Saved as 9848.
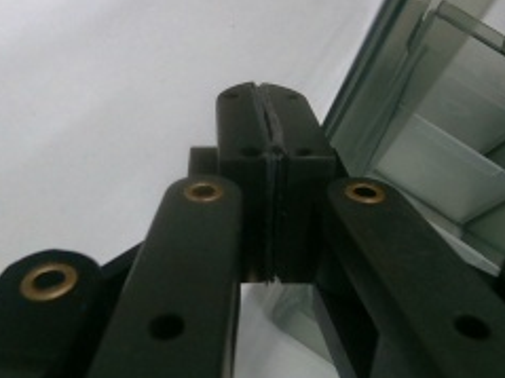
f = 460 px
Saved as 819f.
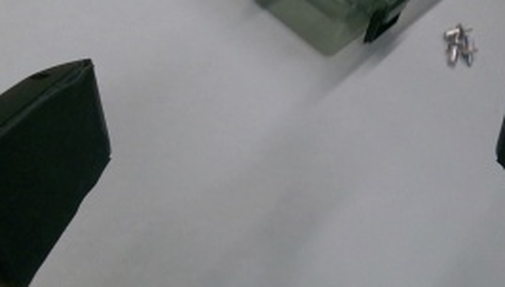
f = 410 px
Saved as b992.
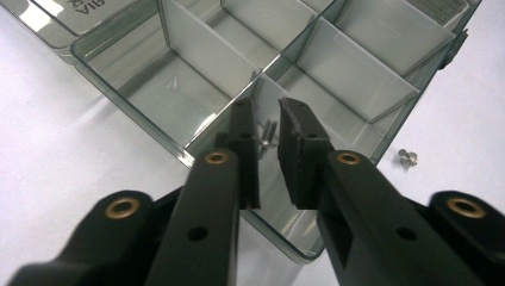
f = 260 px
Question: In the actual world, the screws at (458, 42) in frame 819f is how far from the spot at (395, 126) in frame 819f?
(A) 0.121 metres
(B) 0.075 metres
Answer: (B) 0.075 metres

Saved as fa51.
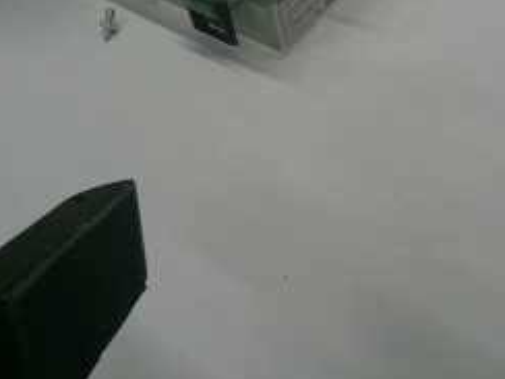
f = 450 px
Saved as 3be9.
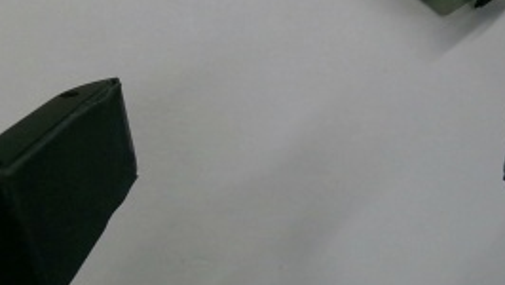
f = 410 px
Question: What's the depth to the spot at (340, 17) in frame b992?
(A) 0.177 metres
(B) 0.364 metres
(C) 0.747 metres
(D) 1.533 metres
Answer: (A) 0.177 metres

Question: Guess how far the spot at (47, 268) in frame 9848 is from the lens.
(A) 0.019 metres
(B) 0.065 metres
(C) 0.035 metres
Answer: (B) 0.065 metres

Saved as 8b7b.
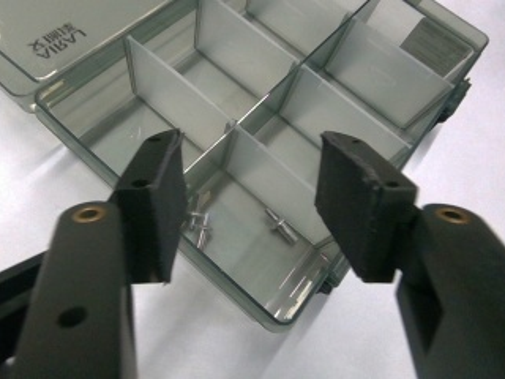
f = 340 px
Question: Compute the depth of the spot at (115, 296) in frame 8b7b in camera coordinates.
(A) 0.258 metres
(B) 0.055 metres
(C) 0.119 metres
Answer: (B) 0.055 metres

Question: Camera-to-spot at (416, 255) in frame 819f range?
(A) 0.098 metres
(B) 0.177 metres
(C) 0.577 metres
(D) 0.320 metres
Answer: (B) 0.177 metres

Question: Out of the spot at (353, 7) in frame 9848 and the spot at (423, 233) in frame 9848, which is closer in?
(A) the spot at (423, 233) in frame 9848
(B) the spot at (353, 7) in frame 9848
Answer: (A) the spot at (423, 233) in frame 9848

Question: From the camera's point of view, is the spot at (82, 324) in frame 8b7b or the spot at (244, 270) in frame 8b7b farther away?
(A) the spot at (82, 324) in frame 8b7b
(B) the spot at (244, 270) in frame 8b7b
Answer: (B) the spot at (244, 270) in frame 8b7b

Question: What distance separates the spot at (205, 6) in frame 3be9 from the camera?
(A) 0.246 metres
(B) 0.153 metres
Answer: (A) 0.246 metres

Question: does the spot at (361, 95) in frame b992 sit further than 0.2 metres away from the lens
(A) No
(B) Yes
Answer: (A) No

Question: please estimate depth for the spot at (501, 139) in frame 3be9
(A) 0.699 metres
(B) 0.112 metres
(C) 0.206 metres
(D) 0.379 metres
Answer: (C) 0.206 metres

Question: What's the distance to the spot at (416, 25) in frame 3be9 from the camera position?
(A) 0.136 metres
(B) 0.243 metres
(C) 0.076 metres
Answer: (B) 0.243 metres

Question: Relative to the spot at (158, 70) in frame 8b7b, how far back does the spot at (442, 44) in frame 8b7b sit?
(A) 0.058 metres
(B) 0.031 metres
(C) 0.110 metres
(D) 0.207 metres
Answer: (A) 0.058 metres

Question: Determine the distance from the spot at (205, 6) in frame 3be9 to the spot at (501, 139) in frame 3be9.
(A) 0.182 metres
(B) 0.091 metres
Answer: (A) 0.182 metres

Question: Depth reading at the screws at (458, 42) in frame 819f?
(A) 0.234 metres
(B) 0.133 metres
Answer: (A) 0.234 metres

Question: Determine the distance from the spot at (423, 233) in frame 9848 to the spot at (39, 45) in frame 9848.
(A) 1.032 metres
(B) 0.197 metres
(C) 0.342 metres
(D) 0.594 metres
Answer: (B) 0.197 metres

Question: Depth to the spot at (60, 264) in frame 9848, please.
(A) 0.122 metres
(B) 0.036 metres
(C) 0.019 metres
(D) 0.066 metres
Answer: (D) 0.066 metres

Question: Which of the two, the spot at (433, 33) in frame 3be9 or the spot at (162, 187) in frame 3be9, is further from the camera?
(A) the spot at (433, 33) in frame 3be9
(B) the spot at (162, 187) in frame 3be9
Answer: (A) the spot at (433, 33) in frame 3be9

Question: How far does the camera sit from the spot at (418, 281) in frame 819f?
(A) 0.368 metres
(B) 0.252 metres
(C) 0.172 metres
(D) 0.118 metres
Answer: (C) 0.172 metres

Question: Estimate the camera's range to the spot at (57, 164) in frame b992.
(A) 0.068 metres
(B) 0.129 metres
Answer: (B) 0.129 metres

